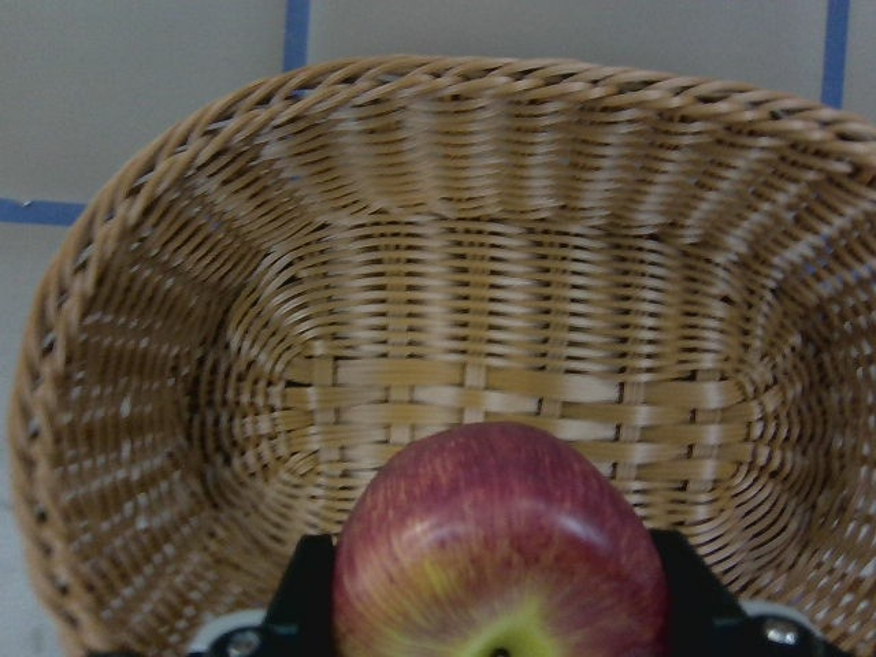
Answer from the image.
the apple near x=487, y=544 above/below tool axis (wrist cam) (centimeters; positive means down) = -2
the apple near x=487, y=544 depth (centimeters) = 13
